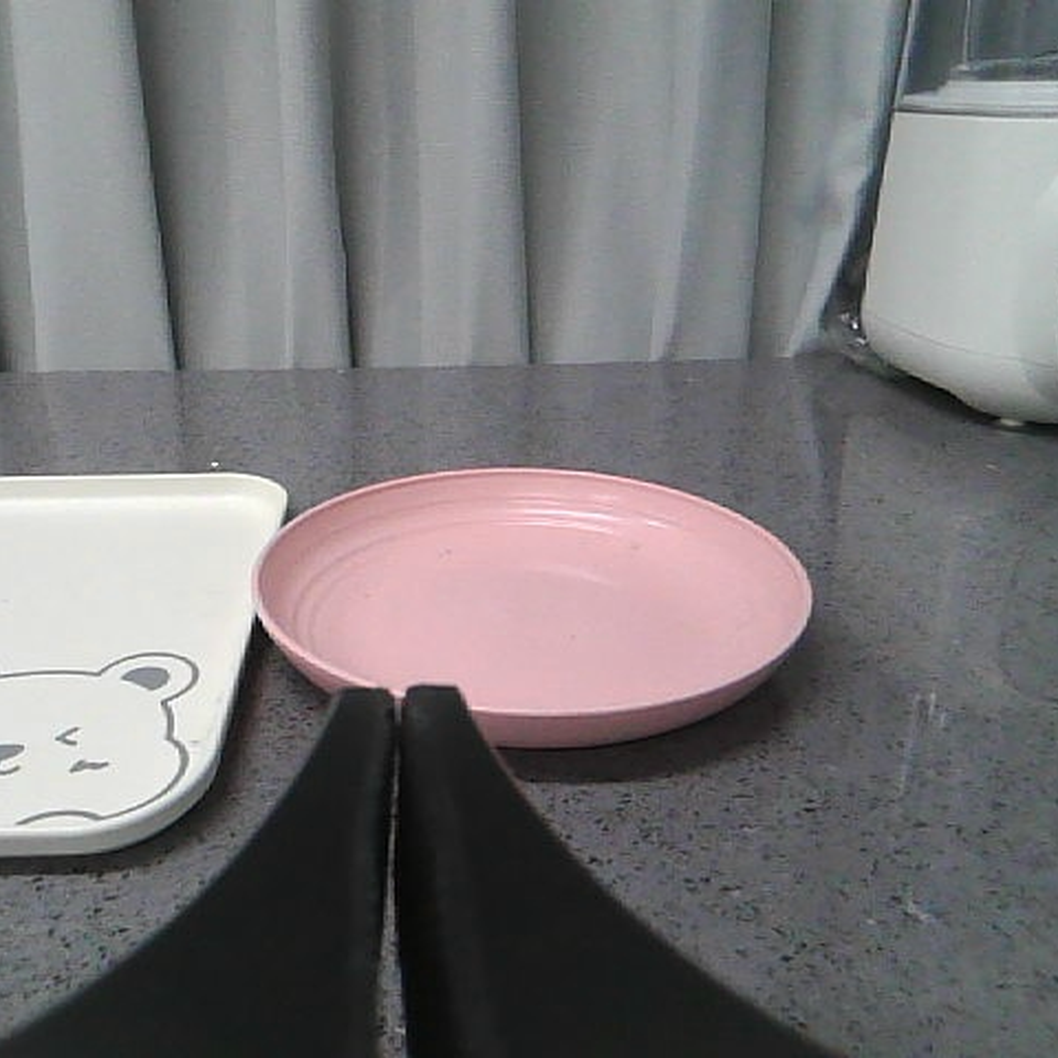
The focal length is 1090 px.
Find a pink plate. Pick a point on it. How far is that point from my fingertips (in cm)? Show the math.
Where the fingertips would meet: pixel (399, 767), depth ≈ 12.0 cm
Pink plate: pixel (594, 607), depth ≈ 41.2 cm
Forward = object depth - fingertip depth = 41.2 - 12.0 = 29.2 cm
Right of the fingertips ≈ 7.3 cm
Down from the fingertips ≈ 1.2 cm
Straight-line distance = √(forward² + right² + down²) = √(29.2² + 7.3² + 1.2²) = 30.1 cm
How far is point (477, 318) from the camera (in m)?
0.774
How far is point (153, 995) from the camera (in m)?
0.063
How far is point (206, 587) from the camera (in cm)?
43.6
